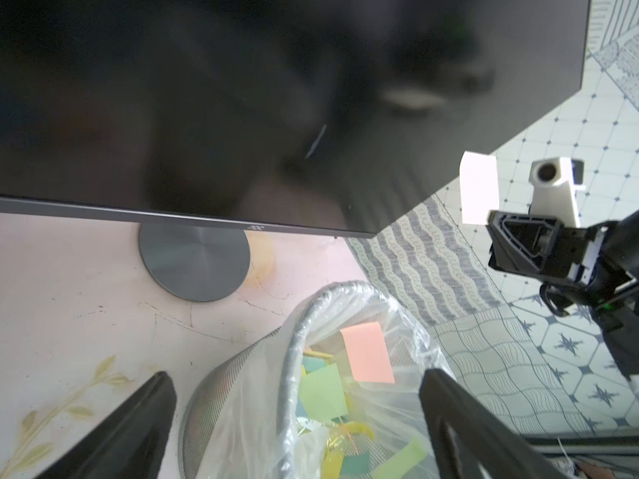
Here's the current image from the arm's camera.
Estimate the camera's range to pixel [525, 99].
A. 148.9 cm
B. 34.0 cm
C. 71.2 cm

B

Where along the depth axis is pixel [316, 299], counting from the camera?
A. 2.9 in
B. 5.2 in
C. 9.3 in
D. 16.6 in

C

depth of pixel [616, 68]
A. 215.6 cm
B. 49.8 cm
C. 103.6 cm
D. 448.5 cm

B

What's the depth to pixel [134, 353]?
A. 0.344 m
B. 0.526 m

A

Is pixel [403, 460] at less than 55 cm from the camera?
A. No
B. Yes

B

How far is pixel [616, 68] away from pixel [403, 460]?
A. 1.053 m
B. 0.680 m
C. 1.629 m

B

